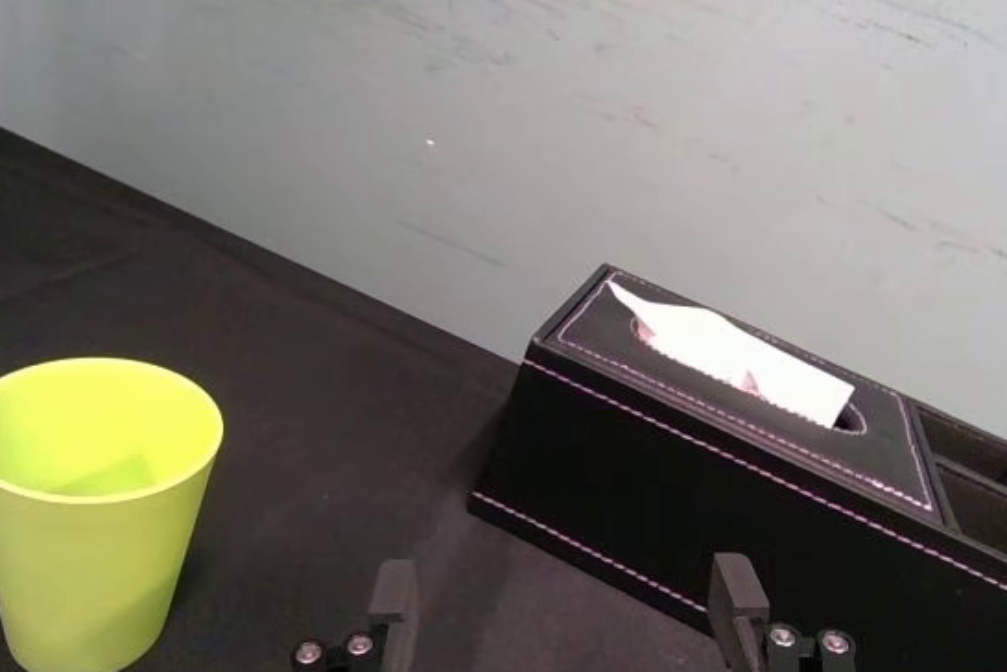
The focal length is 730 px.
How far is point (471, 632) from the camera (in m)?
0.28
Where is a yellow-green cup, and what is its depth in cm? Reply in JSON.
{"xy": [87, 451], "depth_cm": 22.6}
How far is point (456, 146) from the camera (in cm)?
70.8
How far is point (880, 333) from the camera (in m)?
0.64
